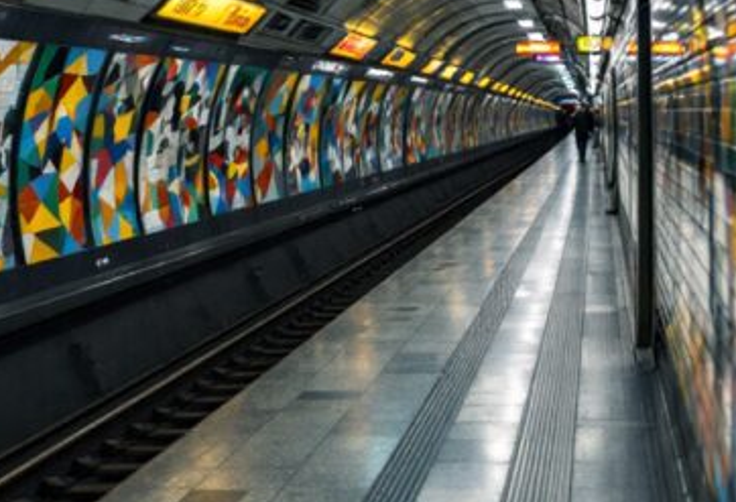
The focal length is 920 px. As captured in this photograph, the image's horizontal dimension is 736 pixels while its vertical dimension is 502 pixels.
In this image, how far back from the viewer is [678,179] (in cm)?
486

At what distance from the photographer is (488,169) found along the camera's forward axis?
40.0m

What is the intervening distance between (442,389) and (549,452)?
1.60 m

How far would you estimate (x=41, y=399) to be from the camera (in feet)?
27.7

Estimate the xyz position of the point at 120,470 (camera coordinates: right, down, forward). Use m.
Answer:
(-1.66, 1.50, 6.83)

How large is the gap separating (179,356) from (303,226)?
273 inches

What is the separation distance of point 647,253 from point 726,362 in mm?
4551

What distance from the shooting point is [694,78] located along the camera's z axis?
3933mm

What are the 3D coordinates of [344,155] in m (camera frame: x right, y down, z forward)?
(-0.43, -1.96, 18.81)

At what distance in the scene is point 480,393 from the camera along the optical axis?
703 cm

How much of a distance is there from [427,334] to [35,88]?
426 cm

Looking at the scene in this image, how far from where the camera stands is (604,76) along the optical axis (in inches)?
979

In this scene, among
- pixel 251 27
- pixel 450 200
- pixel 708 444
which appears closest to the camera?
pixel 708 444

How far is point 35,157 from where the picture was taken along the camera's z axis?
29.7ft

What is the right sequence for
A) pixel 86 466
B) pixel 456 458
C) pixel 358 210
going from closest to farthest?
pixel 456 458
pixel 86 466
pixel 358 210

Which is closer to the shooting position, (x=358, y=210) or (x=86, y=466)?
(x=86, y=466)

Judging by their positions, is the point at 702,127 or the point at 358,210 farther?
the point at 358,210

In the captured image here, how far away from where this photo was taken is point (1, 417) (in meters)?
7.92

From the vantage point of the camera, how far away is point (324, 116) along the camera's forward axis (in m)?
17.2

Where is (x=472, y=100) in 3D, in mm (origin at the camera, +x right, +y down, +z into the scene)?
(3903, -5581, 33520)

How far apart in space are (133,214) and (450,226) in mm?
10528

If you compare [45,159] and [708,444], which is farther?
[45,159]

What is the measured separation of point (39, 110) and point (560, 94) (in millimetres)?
56021
